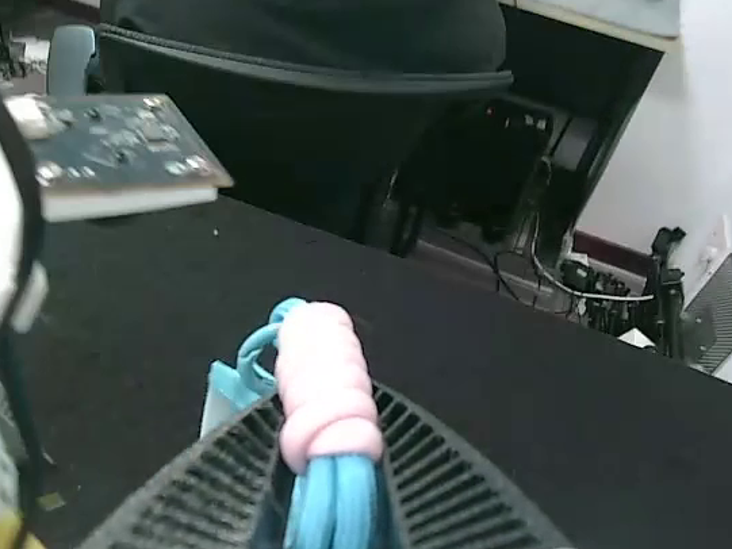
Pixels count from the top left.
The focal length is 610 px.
Prompt: Is the surface at [79, 325] nearer the camera than the surface at [399, 438], or is it the reverse?
Response: The surface at [399, 438]

Prompt: Where along the depth axis is the black chair at [302, 88], counting from the camera?
Response: Roughly 65.4 cm

Prompt: The surface at [330, 6] — depth?
Response: Roughly 65.3 cm

Prompt: Between the black chair at [302, 88] and the surface at [329, 30], how far is it?
Response: Roughly 7.5 cm

Prompt: What is the direct line distance between the surface at [399, 438] and the surface at [566, 479]?
Response: Roughly 33.8 cm

